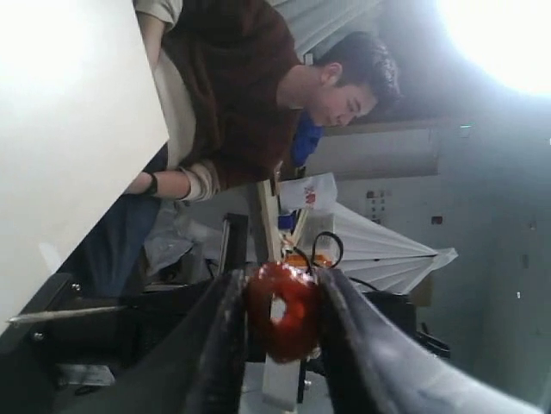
Between pixel x=163, y=151 and pixel x=302, y=232, which is further from where the shot was taken? pixel x=302, y=232
Distance of pixel x=349, y=94 from the lens (m)? 1.15 meters
Determine the distance from pixel x=42, y=295 to pixel x=335, y=251. [m] 1.96 meters
Could you estimate how far pixel x=335, y=251 is from the camera (m)? 2.32 meters
